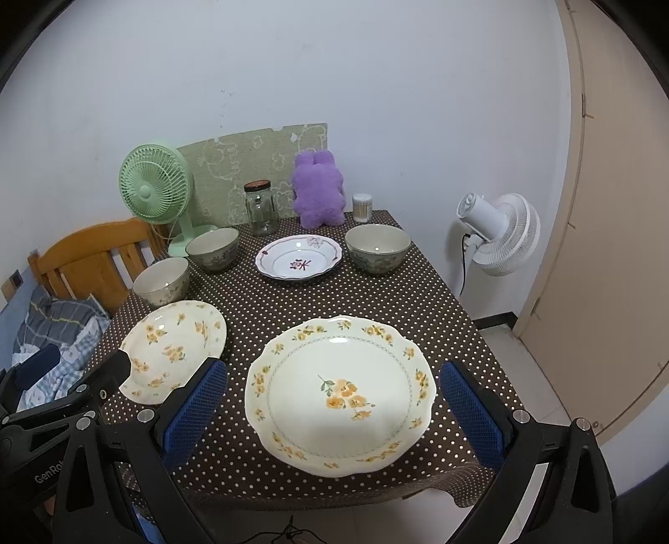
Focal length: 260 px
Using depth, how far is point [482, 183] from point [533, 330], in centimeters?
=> 85.2 centimeters
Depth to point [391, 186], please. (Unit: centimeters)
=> 75.4 centimeters
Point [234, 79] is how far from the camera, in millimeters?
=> 499 millimeters
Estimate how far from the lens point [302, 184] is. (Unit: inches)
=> 25.2 inches
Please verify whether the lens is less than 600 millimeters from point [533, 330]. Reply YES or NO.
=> NO
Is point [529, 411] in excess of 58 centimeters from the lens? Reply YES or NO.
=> YES
